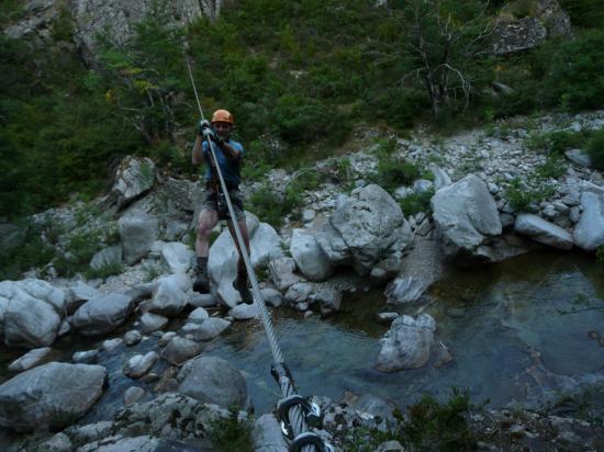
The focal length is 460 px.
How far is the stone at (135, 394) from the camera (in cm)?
666.4
